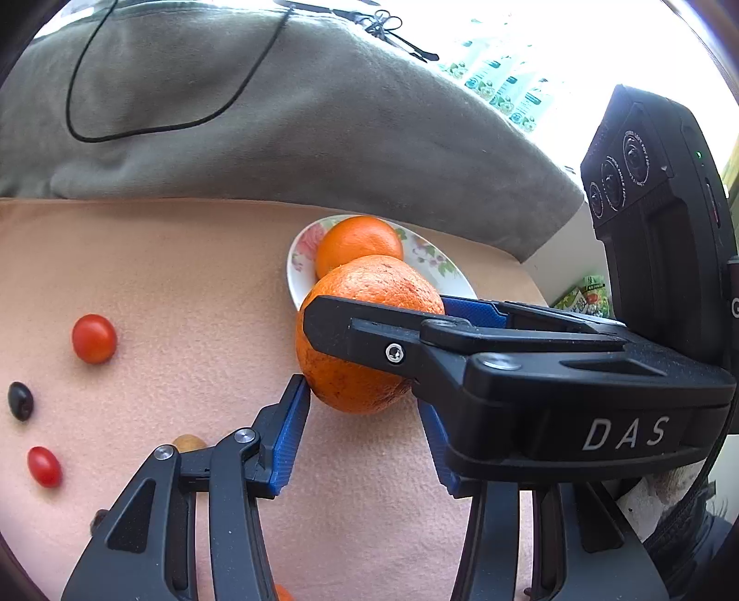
Which is closer to where the photo was taken from, pixel <335, 316> or pixel <317, 226>?
Answer: Pixel <335, 316>
Which is closer to where the photo was taken from, pixel <423, 107> or pixel <348, 538>?
Answer: Pixel <348, 538>
Which is closer to where the photo was taken from, pixel <331, 331> or pixel <187, 281>?
Answer: Pixel <331, 331>
Checking: how far is pixel <162, 415> from my camera right now?
Answer: 12.4 centimeters
Can you estimate how far pixel <335, 316> is from pixel <162, 415>?
Answer: 12.8 centimeters
